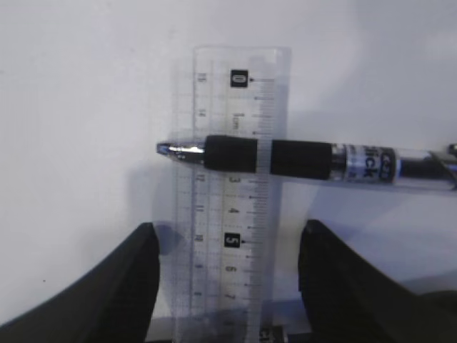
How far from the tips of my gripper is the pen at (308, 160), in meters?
0.039 m.
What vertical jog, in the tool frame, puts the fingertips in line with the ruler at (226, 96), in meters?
Up by 0.045 m.
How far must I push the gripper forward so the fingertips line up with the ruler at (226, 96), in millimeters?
11 mm.
